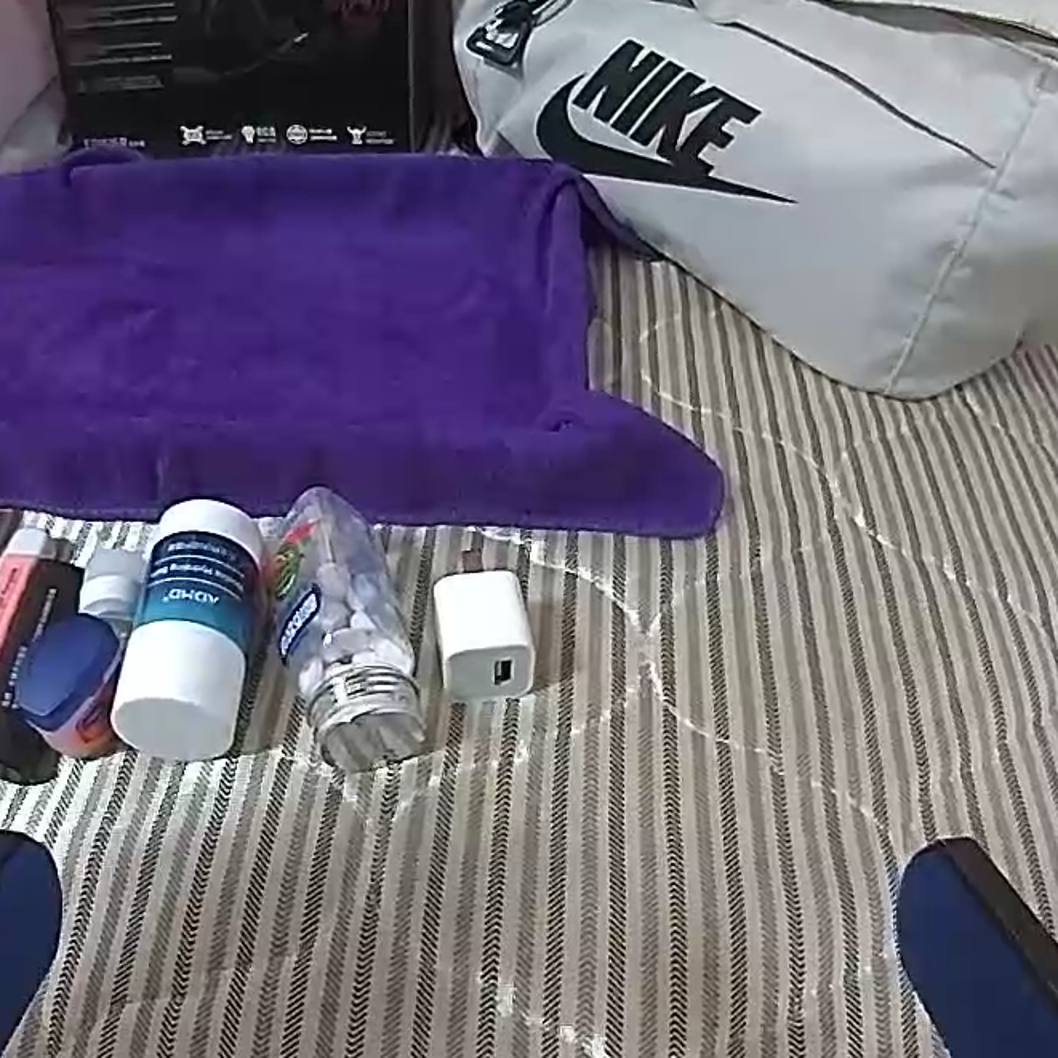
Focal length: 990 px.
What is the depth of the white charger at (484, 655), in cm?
29.4
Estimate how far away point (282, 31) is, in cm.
46.6
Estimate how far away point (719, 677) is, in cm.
29.9
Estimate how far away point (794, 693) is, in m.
0.294
